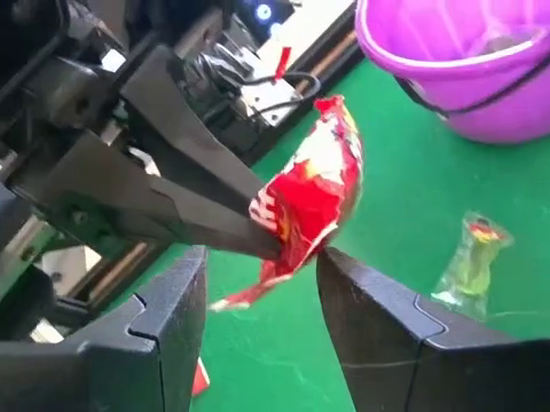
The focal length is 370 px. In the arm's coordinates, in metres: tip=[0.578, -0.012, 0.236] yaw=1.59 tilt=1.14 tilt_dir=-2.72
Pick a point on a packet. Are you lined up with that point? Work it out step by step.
Packet: at (313, 206)
Going straight down, the gripper lands at: (469, 386)
Gap right in the picture ≈ 0.019 m (as if seen from straight overhead; perspective puts the point's pixel left of the landing spot)
Gap up in the picture ≈ 0.010 m
Picture right, in the arm's axes = (cos(yaw), sin(yaw)) = (cos(1.59), sin(1.59)) = (-0.019, 1.000)
Picture up, in the arm's axes = (-sin(yaw), cos(yaw)) = (-1.000, -0.019)
Move = gap right × picture right + gap up × picture up = 0.019 × (-0.019, 1.000) + 0.010 × (-1.000, -0.019) = (-0.010, 0.019) m
New position = tip + move = (0.578, -0.012) + (-0.010, 0.019) = (0.568, 0.007) m
Distance to move = √((-0.010)² + 0.019²) = 0.021 m
Lined up (within 0.02 m)? 0.021 ≥ 0.02, so no
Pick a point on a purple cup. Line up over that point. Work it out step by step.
Purple cup: at (513, 97)
Going straight down, the gripper lands at: (469, 386)
Gap right in the picture ≈ 0.093 m
Gap up in the picture ≈ 0.130 m
Picture right, in the arm's axes = (cos(yaw), sin(yaw)) = (cos(1.59), sin(1.59)) = (-0.019, 1.000)
Picture up, in the arm's axes = (-sin(yaw), cos(yaw)) = (-1.000, -0.019)
Move = gap right × picture right + gap up × picture up = 0.093 × (-0.019, 1.000) + 0.130 × (-1.000, -0.019) = (-0.132, 0.091) m
New position = tip + move = (0.578, -0.012) + (-0.132, 0.091) = (0.446, 0.079) m
Distance to move = √((-0.132)² + 0.091²) = 0.160 m
Lined up before moving (within 0.02 m)? 0.160 ≥ 0.02, so no
